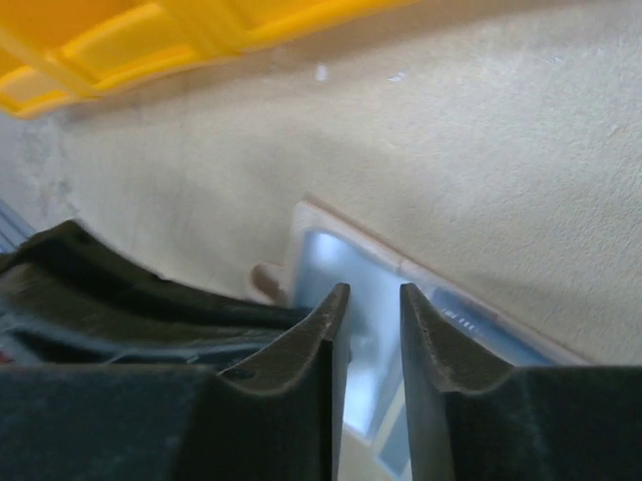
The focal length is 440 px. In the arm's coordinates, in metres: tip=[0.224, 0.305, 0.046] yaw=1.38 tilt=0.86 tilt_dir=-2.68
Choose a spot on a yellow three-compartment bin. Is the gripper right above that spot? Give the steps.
Yellow three-compartment bin: at (41, 54)
Spot straight below the gripper: (421, 269)
Error right in the picture ≈ -0.176 m
Error up in the picture ≈ 0.090 m
Picture right, in the arm's axes = (cos(yaw), sin(yaw)) = (cos(1.38), sin(1.38)) = (0.190, 0.982)
Picture up, in the arm's axes = (-sin(yaw), cos(yaw)) = (-0.982, 0.190)
Move = error right * picture right + error up * picture up = -0.176 * (0.190, 0.982) + 0.090 * (-0.982, 0.190) = (-0.122, -0.156) m
Target = tip + move = (0.224, 0.305) + (-0.122, -0.156) = (0.102, 0.149) m
Distance to move = sqrt((-0.122)^2 + (-0.156)^2) = 0.198 m
Lined up (within 0.02 m)? 0.198 >= 0.02, so no
